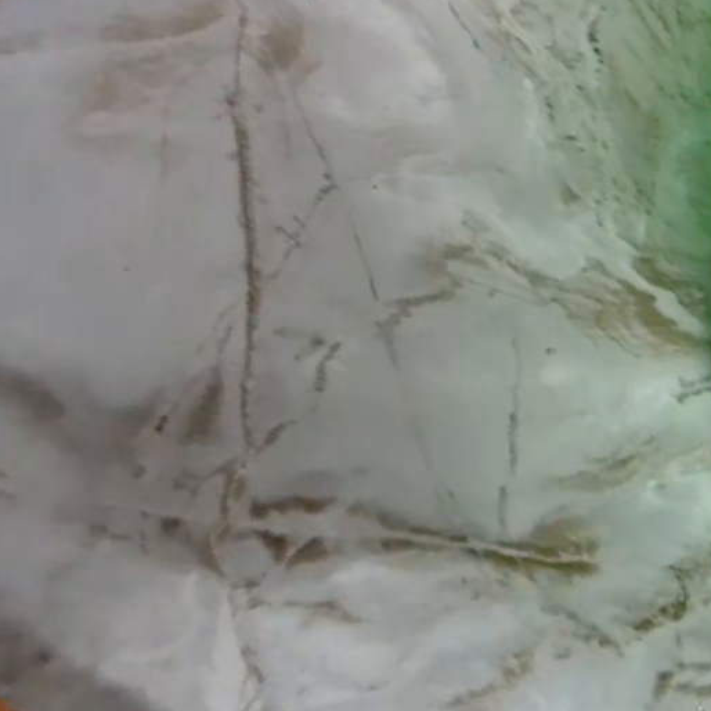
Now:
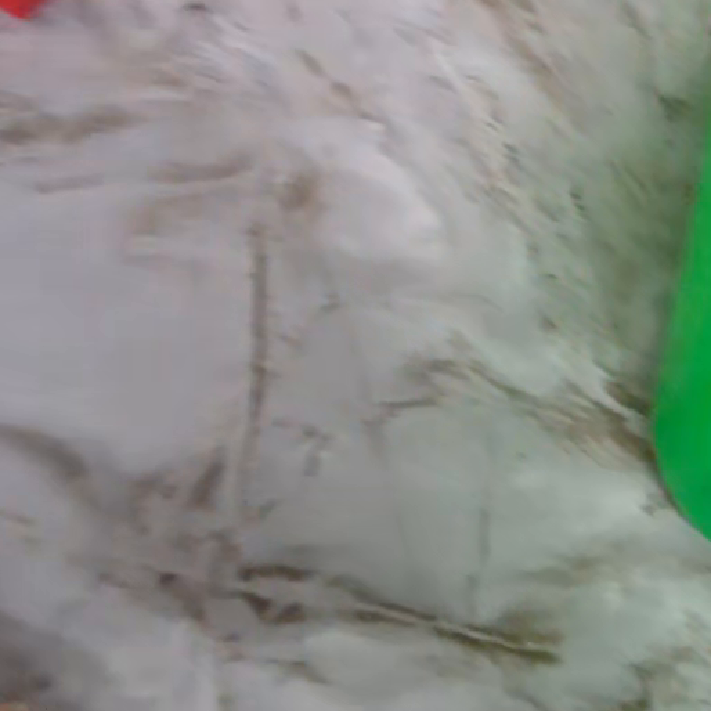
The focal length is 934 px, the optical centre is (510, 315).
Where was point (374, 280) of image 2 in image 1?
[374, 153]
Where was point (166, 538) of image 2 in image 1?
[165, 478]
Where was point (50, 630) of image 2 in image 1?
[42, 595]
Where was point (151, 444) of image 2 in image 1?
[135, 370]
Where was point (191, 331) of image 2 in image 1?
[169, 229]
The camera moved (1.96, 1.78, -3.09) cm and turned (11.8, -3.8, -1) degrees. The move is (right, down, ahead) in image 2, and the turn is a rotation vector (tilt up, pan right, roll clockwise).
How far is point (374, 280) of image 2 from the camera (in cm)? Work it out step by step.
Same point in image 1: (374, 153)
Lens distortion: small, but non-square pixels can throw off triangulation
Depth: about 24.2 cm
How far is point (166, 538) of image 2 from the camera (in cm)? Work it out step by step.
Same point in image 1: (165, 478)
Lens distortion: small, but non-square pixels can throw off triangulation
Depth: about 19.7 cm
